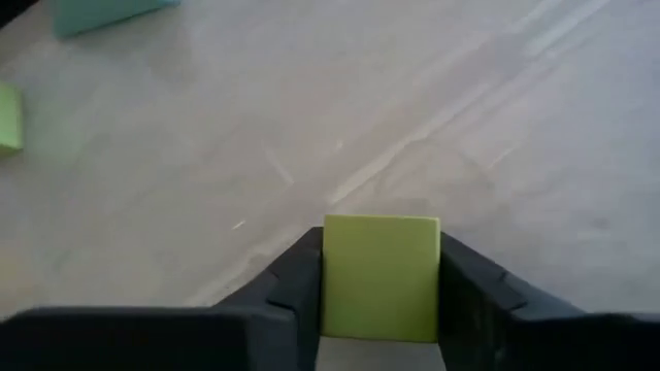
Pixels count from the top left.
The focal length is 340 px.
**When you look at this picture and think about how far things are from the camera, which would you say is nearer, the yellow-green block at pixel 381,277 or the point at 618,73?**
The yellow-green block at pixel 381,277 is in front.

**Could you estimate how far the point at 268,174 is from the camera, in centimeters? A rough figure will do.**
Around 12 centimeters.

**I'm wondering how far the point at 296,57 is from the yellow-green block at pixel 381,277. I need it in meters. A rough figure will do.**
0.09 meters

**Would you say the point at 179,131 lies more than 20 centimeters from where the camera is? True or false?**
False.

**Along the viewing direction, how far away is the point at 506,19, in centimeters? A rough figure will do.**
Roughly 12 centimeters from the viewpoint.

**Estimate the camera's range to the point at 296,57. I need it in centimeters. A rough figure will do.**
13 centimeters from the camera.

